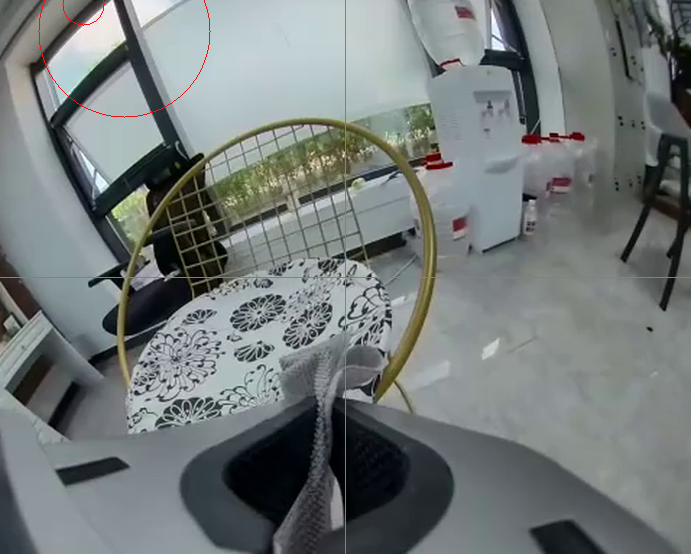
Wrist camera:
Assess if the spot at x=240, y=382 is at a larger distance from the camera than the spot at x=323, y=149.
nope
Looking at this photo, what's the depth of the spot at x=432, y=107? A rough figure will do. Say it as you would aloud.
eighty-seven centimetres
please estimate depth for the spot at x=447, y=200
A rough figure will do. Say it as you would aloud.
eighty-four centimetres
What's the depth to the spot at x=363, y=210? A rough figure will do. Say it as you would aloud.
one hundred sixteen centimetres
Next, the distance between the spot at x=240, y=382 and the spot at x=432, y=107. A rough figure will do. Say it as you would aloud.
one hundred twenty-five centimetres
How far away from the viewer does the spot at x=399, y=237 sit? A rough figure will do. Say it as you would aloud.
one hundred twenty-eight centimetres
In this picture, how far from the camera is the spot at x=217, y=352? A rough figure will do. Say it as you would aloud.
twenty-nine centimetres
